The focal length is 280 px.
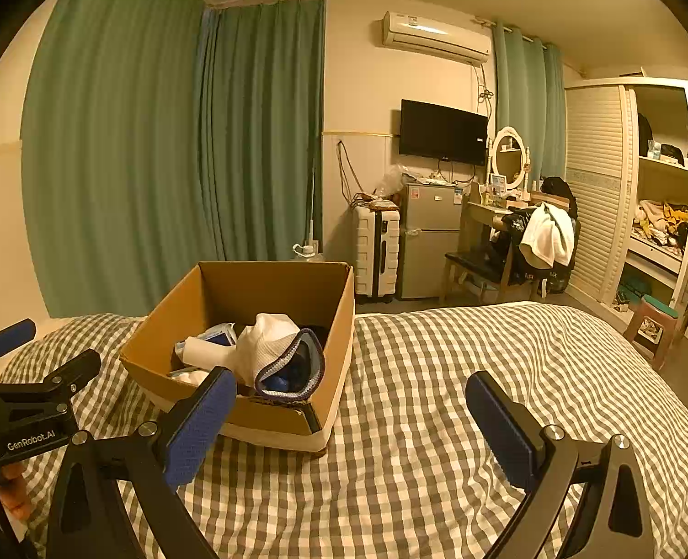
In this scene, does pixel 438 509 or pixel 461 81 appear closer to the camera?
pixel 438 509

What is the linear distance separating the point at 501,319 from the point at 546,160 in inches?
89.47

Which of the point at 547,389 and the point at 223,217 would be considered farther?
the point at 223,217

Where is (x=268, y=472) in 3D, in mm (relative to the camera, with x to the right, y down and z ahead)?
(-71, 176, 207)

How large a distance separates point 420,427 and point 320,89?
2.061 metres

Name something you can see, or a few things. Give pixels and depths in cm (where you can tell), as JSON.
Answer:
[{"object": "chair", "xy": [526, 248], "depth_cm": 95.5}, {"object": "open wardrobe", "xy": [654, 202]}, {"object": "box", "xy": [280, 422], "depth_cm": 18.2}, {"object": "small fridge", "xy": [430, 239], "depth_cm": 170.5}, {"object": "suitcase", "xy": [378, 252], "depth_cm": 168.5}, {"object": "bed cover", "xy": [494, 367]}]

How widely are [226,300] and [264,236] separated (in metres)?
1.728

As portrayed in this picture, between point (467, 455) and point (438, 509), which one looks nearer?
point (438, 509)

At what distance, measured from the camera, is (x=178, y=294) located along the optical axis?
31.5 cm

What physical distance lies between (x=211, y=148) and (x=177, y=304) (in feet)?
5.901

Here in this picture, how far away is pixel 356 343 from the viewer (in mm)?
334

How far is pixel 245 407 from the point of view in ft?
0.580

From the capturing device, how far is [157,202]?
1.178 metres

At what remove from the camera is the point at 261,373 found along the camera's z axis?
0.179 metres

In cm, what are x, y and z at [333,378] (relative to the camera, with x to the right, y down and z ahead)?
(-0.9, 8.2, 22.3)

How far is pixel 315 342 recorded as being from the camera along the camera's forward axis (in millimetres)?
198

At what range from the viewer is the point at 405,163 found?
1.854 metres

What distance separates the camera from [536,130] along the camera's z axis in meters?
1.677
